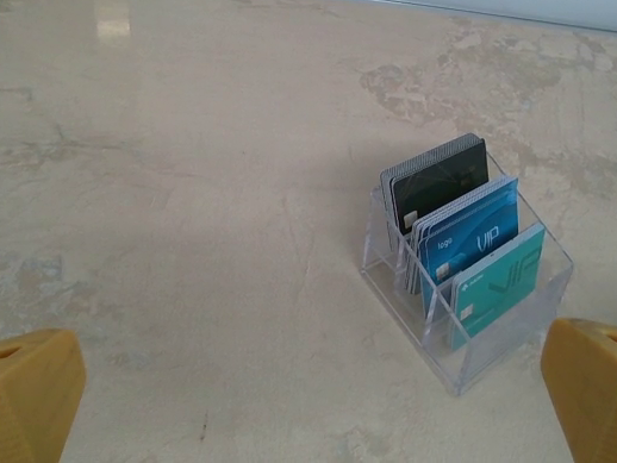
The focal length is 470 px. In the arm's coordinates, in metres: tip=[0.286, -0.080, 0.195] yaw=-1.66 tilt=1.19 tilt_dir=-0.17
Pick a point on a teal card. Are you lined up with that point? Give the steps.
Teal card: at (490, 287)
Where the gripper would land if it went straight down: below the image
Offset right in the image ≈ 0.142 m
Offset up in the image ≈ 0.100 m
Image right, in the arm's axes = (cos(yaw), sin(yaw)) = (cos(-1.66), sin(-1.66)) = (-0.089, -0.996)
Image up, in the arm's axes = (-sin(yaw), cos(yaw)) = (0.996, -0.089)
Move = offset right × image right + offset up × image up = 0.142 × (-0.089, -0.996) + 0.100 × (0.996, -0.089) = (0.087, -0.150) m
Goal = tip + move = (0.286, -0.080) + (0.087, -0.150) = (0.373, -0.230) m
Length of the move = √(0.087² + (-0.150)²) = 0.173 m
Lined up (within 0.02 m)? 0.173 ≥ 0.02, so no
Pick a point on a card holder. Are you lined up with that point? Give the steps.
Card holder: at (386, 261)
Where the gripper would land if it went straight down: below the image
Offset right in the image ≈ 0.080 m
Offset up in the image ≈ 0.117 m
Image right, in the arm's axes = (cos(yaw), sin(yaw)) = (cos(-1.66), sin(-1.66)) = (-0.089, -0.996)
Image up, in the arm's axes = (-sin(yaw), cos(yaw)) = (0.996, -0.089)
Move = offset right × image right + offset up × image up = 0.080 × (-0.089, -0.996) + 0.117 × (0.996, -0.089) = (0.109, -0.090) m
Goal = tip + move = (0.286, -0.080) + (0.109, -0.090) = (0.395, -0.170) m
Length of the move = √(0.109² + (-0.090)²) = 0.141 m
Lined up (within 0.02 m)? 0.141 ≥ 0.02, so no
